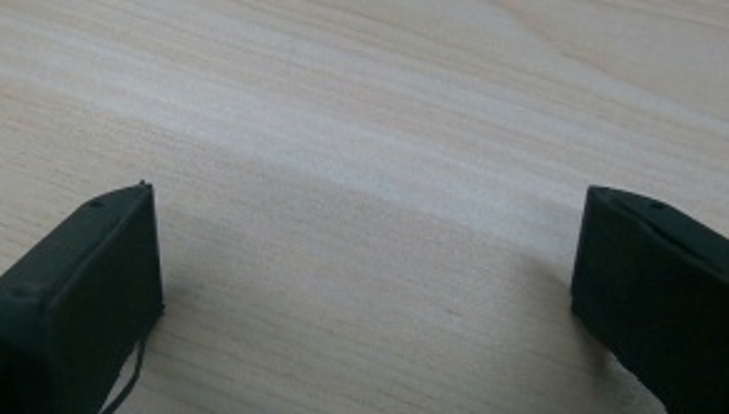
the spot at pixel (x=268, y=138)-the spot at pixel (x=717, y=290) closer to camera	the spot at pixel (x=717, y=290)
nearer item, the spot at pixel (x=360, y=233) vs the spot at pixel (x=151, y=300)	the spot at pixel (x=151, y=300)
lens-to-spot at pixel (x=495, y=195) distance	12 cm
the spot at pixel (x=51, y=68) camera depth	12 cm
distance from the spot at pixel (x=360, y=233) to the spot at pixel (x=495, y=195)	3 cm
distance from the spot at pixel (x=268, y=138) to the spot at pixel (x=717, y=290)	9 cm
